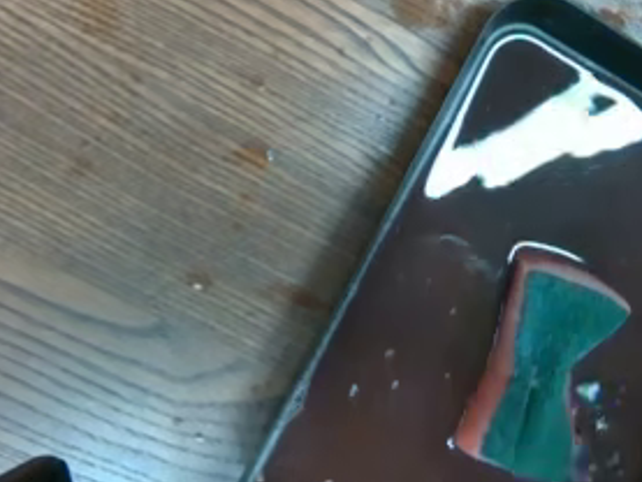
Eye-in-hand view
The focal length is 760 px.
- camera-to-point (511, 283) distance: 13 inches
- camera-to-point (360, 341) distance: 13 inches
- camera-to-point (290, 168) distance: 13 inches
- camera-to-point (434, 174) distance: 13 inches
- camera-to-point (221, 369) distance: 14 inches
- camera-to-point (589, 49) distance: 12 inches
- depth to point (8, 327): 14 inches
